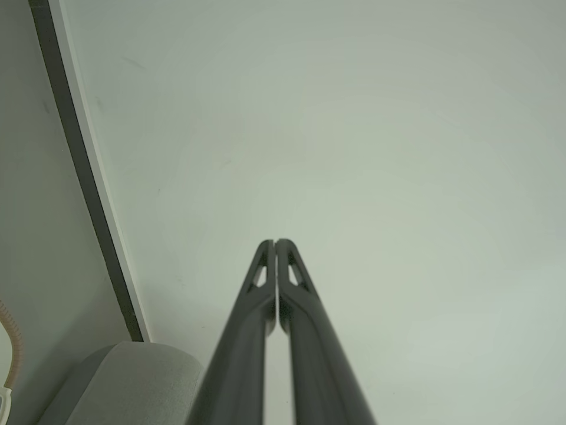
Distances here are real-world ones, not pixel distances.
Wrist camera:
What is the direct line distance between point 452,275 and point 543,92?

about 47.4 centimetres

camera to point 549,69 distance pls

about 58.2 centimetres

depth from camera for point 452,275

about 80.2 centimetres

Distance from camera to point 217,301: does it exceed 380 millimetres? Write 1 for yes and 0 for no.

1

